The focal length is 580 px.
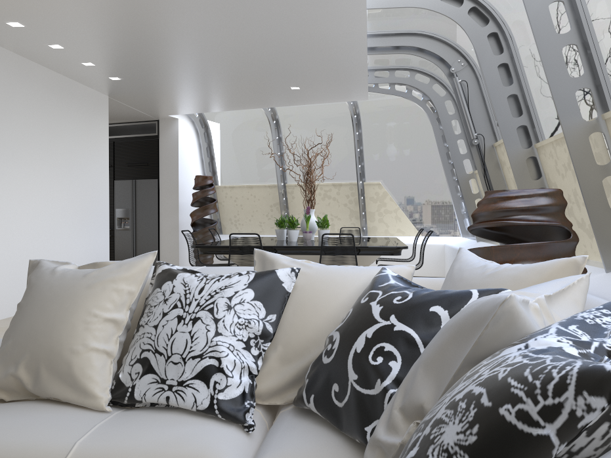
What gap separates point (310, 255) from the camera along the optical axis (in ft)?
22.6

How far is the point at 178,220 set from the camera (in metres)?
10.7

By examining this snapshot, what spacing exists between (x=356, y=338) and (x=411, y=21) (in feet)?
18.3

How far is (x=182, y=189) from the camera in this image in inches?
424

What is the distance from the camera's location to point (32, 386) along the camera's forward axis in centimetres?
188

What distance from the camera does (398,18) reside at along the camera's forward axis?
20.8 ft

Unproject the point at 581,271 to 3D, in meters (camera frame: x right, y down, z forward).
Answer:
(0.75, 0.12, 1.60)

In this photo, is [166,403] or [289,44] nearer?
[166,403]

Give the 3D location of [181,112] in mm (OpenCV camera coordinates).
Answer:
(-2149, -2018, 10029)

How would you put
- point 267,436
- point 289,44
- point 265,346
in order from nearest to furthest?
point 267,436 < point 265,346 < point 289,44

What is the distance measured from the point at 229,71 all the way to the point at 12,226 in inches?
123

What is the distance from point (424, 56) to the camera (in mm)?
6899

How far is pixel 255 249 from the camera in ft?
7.26

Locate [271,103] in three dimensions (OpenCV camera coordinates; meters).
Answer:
(-0.55, -2.00, 9.26)

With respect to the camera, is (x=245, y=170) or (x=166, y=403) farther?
(x=245, y=170)

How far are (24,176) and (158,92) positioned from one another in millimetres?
2539

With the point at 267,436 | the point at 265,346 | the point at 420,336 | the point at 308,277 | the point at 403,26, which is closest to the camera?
the point at 420,336

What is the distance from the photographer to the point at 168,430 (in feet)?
5.30

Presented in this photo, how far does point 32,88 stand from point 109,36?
1.54 metres

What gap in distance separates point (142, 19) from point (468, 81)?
369 centimetres

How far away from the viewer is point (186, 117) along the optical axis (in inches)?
429

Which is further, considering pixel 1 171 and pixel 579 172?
pixel 1 171

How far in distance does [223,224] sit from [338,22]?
7.04 metres
